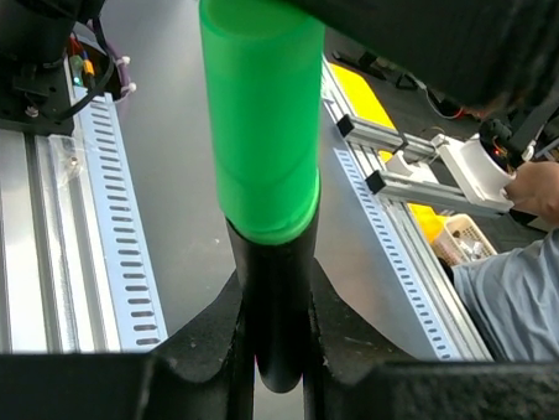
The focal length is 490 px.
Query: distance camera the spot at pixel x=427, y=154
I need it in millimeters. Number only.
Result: 899
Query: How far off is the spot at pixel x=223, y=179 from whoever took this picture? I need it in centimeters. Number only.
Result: 7.5
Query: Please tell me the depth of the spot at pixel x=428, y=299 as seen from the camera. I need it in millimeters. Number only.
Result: 641
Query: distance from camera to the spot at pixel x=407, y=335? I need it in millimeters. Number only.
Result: 568
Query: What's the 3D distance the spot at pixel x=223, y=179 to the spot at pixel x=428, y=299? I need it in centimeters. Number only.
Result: 61.5
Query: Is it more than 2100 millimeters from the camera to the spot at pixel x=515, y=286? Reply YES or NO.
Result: NO
